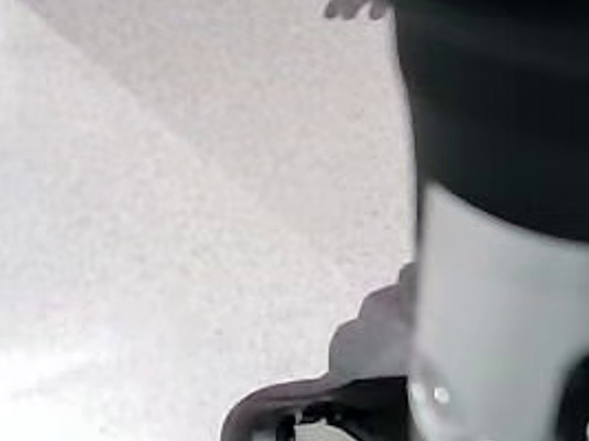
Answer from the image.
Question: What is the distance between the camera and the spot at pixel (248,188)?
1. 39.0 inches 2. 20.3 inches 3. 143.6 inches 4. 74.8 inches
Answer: 2.

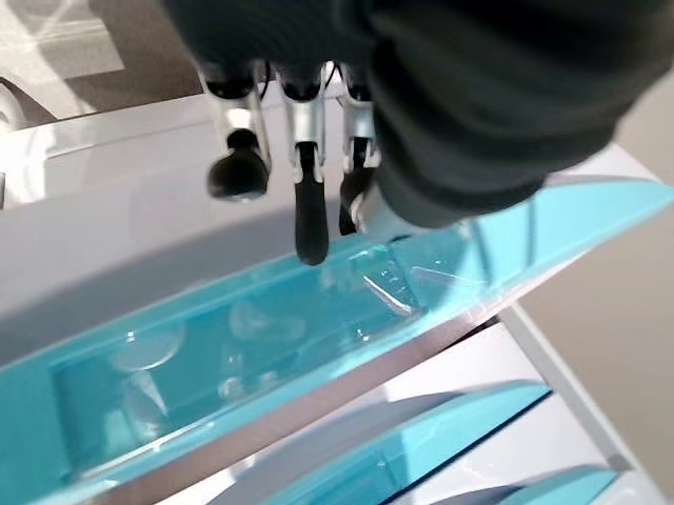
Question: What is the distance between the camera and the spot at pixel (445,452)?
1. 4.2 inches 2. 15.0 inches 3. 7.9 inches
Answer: 3.

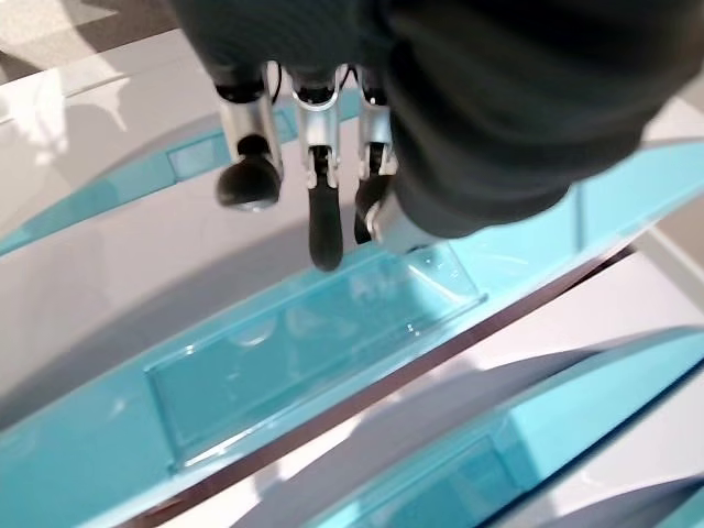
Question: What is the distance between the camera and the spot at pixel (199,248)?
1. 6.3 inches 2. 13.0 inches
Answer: 1.

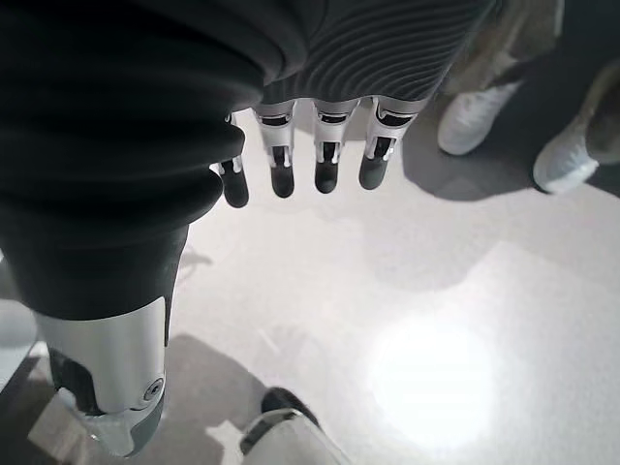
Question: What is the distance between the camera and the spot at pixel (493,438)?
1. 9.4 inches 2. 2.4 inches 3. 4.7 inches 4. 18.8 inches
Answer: 4.

